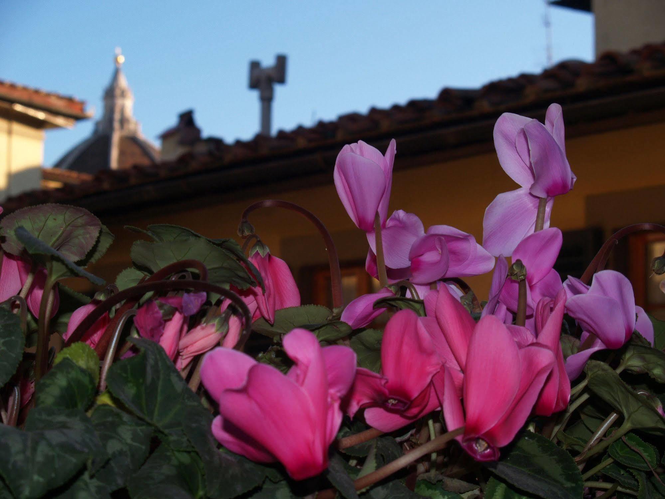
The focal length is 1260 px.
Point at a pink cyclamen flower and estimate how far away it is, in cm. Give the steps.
Position in the image: (280, 402)
Endpoints: (219, 407), (343, 396)
Size in pixels = sqrt((343 - 219)^2 + (407 - 396)^2) = 124 px
Real size: about 4.5 cm
Depth = focal length * real size / size in pixels = 1260 * 4.5 / 124 = 45.7 cm
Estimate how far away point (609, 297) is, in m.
0.540
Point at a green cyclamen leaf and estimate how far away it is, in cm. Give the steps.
Position in the image: (195, 252)
Endpoints: (131, 247), (252, 279)
Size in pixels = sqrt((252 - 131)^2 + (279 - 247)^2) = 125 px
Real size: about 5.7 cm
Depth = focal length * real size / size in pixels = 1260 * 5.7 / 125 = 57.5 cm
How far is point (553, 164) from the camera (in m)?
0.597
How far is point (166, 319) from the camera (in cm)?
54.5
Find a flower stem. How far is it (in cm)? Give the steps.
Position in the image: (322, 232)
Endpoints: (266, 200), (342, 305)
Size in pixels = sqrt((342 - 266)^2 + (305 - 200)^2) = 130 px
Real size: about 6.3 cm
Depth = focal length * real size / size in pixels = 1260 * 6.3 / 130 = 61.1 cm
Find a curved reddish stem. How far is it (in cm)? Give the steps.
Position in the image: (157, 287)
Endpoints: (74, 330), (240, 298)
Size in pixels = sqrt((240 - 74)^2 + (330 - 298)^2) = 169 px
Real size: about 6.9 cm
Depth = focal length * real size / size in pixels = 1260 * 6.9 / 169 = 51.4 cm
